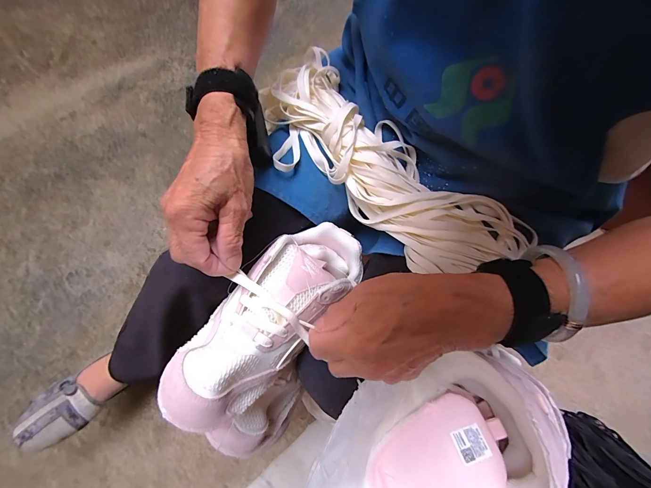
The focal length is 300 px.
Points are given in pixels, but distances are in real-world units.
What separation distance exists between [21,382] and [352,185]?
2.618 ft

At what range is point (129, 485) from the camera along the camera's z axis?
1.822 feet

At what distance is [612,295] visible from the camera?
18.2 centimetres

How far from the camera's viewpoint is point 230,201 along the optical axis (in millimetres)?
239

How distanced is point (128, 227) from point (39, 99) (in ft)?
1.774

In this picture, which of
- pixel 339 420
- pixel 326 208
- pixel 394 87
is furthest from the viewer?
pixel 326 208

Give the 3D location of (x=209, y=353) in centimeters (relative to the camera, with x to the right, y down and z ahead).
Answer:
(-9.7, 9.1, 24.8)

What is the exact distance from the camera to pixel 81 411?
1.558ft

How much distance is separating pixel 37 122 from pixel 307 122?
0.949 m

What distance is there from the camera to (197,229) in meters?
0.231

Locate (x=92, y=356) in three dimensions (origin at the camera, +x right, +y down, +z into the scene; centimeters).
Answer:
(-49.7, 24.0, 63.7)

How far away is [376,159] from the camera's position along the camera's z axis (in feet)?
1.009

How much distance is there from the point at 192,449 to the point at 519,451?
0.569 m

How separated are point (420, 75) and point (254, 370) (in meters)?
0.292

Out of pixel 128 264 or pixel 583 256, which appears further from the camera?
pixel 128 264

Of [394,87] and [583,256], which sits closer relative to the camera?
[583,256]

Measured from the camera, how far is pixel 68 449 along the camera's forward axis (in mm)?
582

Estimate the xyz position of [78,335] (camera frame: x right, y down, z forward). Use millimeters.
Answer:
(-537, 200, 651)

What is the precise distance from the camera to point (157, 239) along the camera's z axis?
710 millimetres

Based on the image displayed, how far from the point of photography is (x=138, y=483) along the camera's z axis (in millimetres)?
557

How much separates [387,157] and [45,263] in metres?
0.825

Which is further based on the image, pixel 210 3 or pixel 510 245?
pixel 510 245

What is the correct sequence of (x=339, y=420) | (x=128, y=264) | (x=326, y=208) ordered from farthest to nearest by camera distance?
(x=128, y=264)
(x=326, y=208)
(x=339, y=420)
